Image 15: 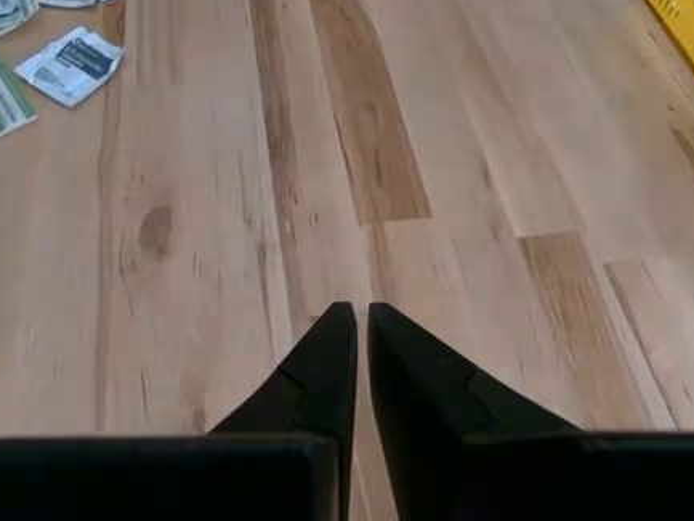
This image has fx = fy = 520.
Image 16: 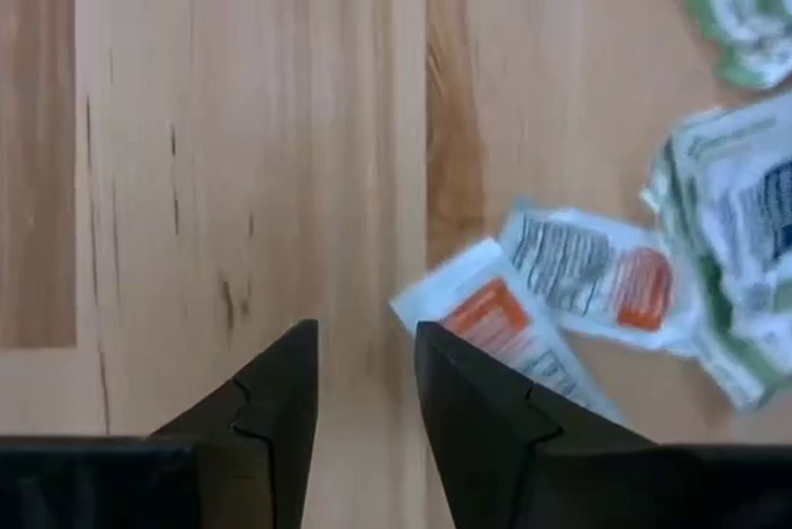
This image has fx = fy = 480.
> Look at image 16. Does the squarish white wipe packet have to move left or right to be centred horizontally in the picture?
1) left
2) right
1)
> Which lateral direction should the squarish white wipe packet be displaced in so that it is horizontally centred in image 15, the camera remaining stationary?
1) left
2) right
2)
